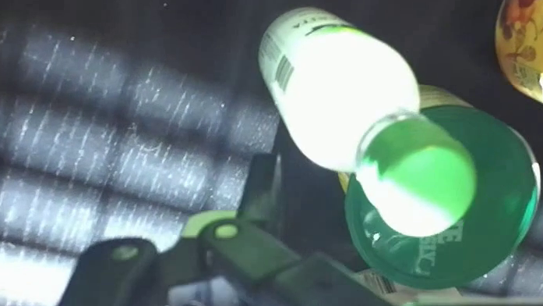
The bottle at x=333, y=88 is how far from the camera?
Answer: around 6.9 in
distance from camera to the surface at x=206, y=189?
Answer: around 12.1 in
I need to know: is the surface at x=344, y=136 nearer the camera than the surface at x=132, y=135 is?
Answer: yes
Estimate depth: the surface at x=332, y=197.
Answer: around 12.5 in
